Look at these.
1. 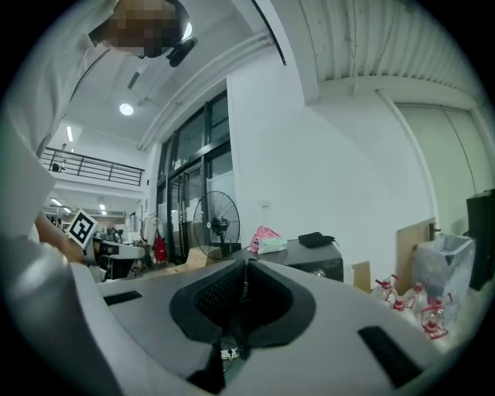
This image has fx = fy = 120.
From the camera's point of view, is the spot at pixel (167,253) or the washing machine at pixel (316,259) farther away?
The spot at pixel (167,253) lies farther out.
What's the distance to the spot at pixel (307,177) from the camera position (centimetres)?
About 115 cm.
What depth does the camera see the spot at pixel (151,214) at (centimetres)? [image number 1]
Approximately 304 cm.
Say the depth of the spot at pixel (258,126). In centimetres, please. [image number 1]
About 149 cm.
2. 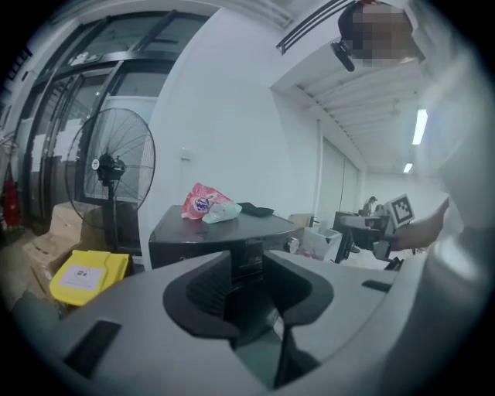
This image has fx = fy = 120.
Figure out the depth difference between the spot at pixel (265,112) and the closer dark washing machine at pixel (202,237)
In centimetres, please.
Something like 91 cm.
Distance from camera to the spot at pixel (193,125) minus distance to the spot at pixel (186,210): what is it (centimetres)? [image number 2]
The gap is 44 cm.
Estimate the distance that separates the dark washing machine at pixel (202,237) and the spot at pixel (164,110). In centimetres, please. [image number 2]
117 cm
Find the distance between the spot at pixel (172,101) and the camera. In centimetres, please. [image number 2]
About 79 cm from the camera.
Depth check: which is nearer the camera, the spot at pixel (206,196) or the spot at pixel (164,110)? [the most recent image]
The spot at pixel (206,196), I think.
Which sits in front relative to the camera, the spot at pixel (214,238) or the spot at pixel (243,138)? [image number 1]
Should be the spot at pixel (243,138).
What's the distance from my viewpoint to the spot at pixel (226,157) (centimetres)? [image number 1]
Maybe 222 cm.
